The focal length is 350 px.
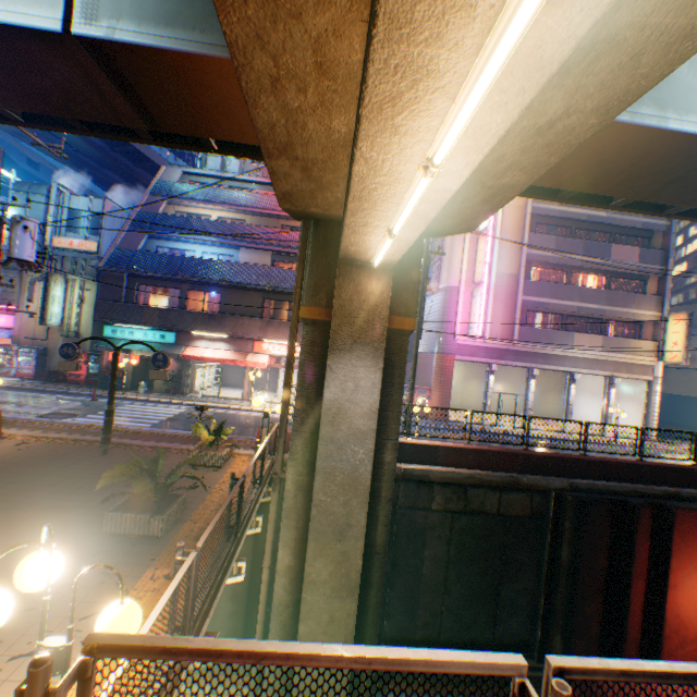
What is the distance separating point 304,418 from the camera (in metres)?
9.64

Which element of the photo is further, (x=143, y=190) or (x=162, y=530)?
(x=143, y=190)

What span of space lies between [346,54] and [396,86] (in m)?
0.93

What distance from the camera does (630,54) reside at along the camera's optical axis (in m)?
3.24

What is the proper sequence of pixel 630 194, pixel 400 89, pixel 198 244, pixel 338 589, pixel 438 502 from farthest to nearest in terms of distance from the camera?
pixel 198 244, pixel 438 502, pixel 338 589, pixel 630 194, pixel 400 89

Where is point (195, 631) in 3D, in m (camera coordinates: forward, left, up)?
(4.67, 2.05, -3.79)

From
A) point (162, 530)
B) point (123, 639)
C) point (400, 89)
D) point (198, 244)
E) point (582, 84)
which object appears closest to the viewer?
point (123, 639)

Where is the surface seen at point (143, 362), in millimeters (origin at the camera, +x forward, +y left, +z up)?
(25359, 14938, -991)

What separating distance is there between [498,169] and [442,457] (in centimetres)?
979

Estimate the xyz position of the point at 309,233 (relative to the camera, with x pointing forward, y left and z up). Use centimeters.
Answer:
(976, 108, 322)

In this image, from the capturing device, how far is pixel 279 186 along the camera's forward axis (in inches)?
265

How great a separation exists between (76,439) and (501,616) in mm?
15731

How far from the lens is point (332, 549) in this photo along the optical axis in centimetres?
930

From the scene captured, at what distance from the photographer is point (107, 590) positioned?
502 centimetres

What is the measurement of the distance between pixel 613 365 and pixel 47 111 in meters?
30.1

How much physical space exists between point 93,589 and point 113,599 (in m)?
0.41

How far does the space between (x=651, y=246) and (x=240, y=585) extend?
32.8 m

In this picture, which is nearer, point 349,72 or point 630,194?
point 349,72

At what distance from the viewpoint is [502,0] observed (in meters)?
2.29

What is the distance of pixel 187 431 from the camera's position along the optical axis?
14.3 m

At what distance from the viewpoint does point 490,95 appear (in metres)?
3.10

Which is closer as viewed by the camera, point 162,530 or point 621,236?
point 162,530

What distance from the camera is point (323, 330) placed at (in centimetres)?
967
